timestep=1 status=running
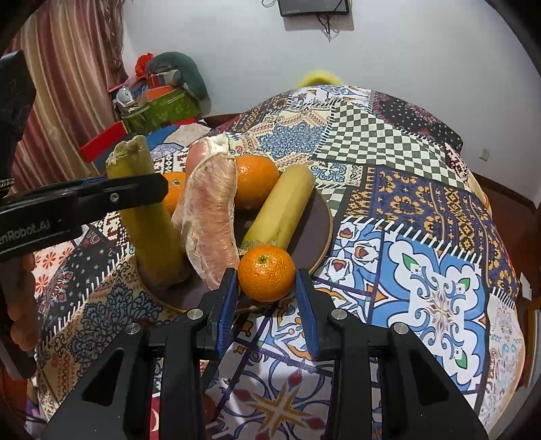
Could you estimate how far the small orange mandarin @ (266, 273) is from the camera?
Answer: ~112mm
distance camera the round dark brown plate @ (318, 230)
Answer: ~170mm
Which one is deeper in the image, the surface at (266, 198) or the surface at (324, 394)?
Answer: the surface at (266, 198)
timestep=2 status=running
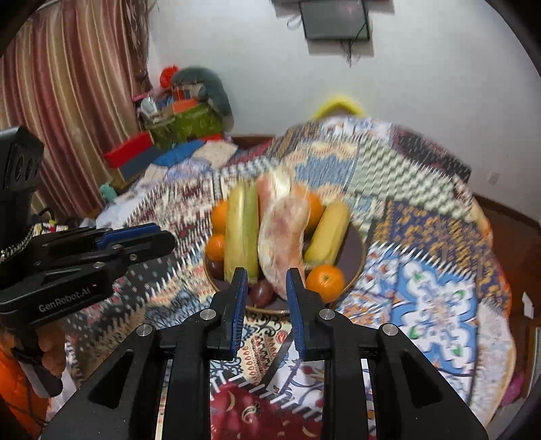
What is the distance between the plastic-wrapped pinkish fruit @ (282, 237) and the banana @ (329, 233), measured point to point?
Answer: ~58mm
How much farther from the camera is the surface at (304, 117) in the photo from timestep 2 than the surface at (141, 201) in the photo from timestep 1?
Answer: 1220mm
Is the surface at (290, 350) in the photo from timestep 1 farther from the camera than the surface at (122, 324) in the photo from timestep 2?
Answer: nope
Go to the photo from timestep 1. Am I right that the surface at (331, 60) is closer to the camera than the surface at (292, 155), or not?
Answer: nope
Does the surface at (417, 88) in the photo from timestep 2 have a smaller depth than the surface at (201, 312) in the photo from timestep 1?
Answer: nope
